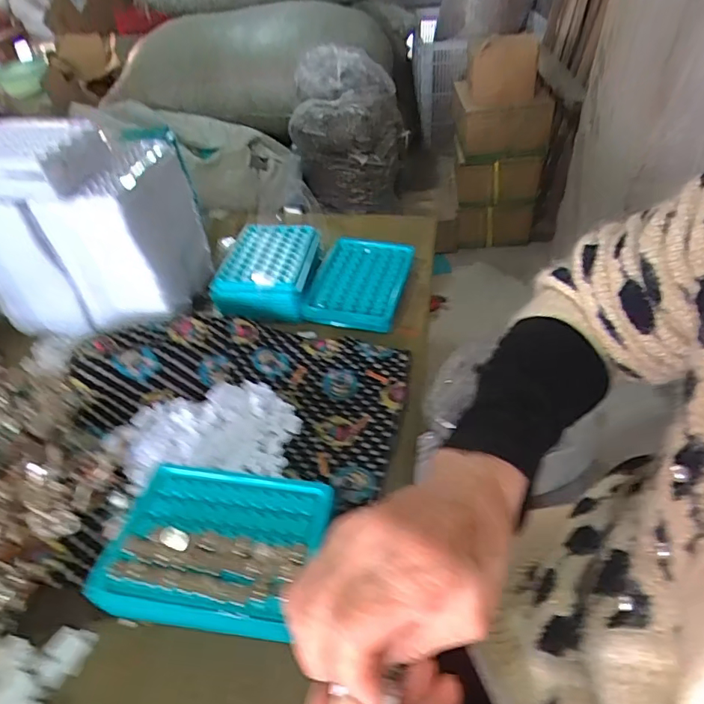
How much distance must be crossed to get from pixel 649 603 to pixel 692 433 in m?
0.080

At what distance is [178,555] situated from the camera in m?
0.313

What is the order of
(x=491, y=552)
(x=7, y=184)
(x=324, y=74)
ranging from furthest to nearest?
1. (x=324, y=74)
2. (x=7, y=184)
3. (x=491, y=552)

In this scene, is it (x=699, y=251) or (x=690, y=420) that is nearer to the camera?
(x=690, y=420)

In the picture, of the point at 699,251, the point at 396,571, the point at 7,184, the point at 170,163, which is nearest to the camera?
the point at 396,571

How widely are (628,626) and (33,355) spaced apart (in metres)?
0.557

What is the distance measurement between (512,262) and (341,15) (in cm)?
128.8

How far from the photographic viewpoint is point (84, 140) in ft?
1.473

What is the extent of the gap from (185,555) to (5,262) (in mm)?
356

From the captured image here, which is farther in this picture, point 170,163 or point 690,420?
point 170,163

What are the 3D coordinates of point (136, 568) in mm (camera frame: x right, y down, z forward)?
(-132, 133, 309)

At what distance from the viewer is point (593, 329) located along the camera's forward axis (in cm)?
33.9

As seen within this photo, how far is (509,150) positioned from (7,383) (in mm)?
1725

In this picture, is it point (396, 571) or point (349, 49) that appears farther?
point (349, 49)

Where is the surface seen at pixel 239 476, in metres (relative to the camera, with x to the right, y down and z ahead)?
(-0.080, 0.088, 0.357)

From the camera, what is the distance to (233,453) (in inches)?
15.94

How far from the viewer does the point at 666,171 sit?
115.4 cm

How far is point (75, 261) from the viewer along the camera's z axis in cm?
47.7

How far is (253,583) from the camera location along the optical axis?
29.8cm

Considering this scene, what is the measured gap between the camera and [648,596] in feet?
0.758

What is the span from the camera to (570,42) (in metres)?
2.170

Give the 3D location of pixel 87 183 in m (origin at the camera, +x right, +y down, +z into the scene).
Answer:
(-0.232, -0.148, 0.436)

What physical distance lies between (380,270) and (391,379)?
6.31 inches
